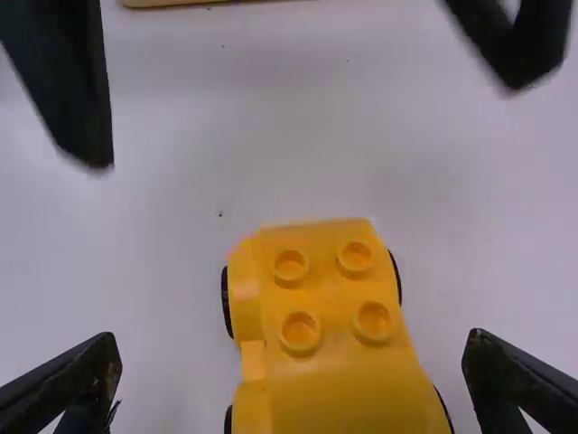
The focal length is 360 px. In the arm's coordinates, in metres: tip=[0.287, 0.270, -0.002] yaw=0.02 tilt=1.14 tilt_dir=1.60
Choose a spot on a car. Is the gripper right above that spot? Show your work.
Car: pixel (348, 398)
Where the gripper would land: (292, 351)
Offset right in the picture ≈ 0.012 m
Offset up in the picture ≈ -0.015 m
Picture right, in the arm's axes = (cos(yaw), sin(yaw)) = (cos(0.02), sin(0.02)) = (1.000, 0.020)
Picture up, in the arm's axes = (-sin(yaw), cos(yaw)) = (-0.020, 1.000)
Move = offset right × picture right + offset up × picture up = 0.012 × (1.000, 0.020) + (-0.015) × (-0.020, 1.000) = (0.012, -0.015) m
Goal = tip + move = (0.287, 0.270) + (0.012, -0.015) = (0.299, 0.255) m
Distance to move = √(0.012² + (-0.015)²) = 0.019 m
Lined up (within 0.02 m)? 0.019 < 0.02, so yes
